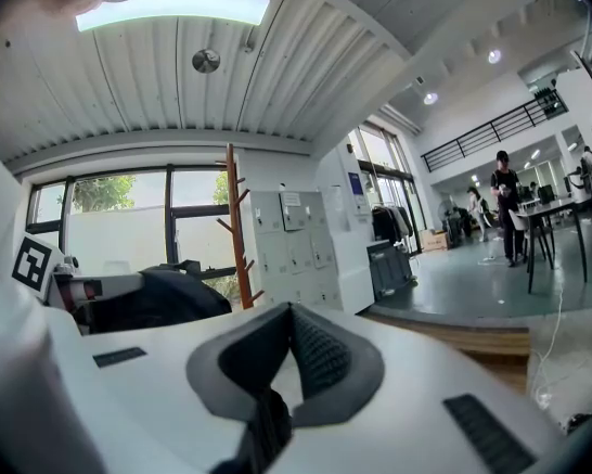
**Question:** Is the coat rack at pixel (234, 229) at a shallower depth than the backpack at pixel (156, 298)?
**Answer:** no

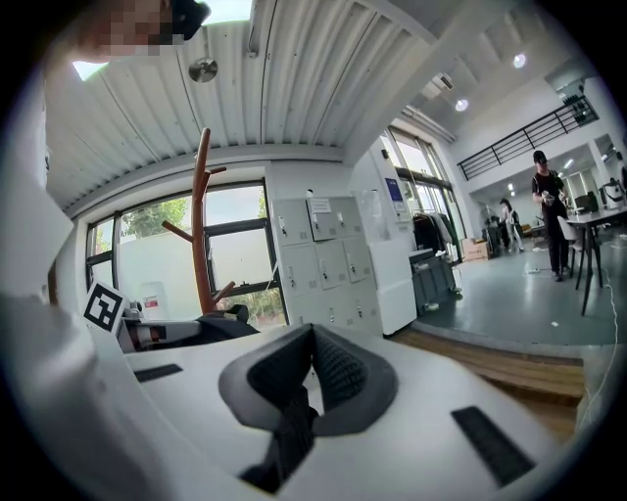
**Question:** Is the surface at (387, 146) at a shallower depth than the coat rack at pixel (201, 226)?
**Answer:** no

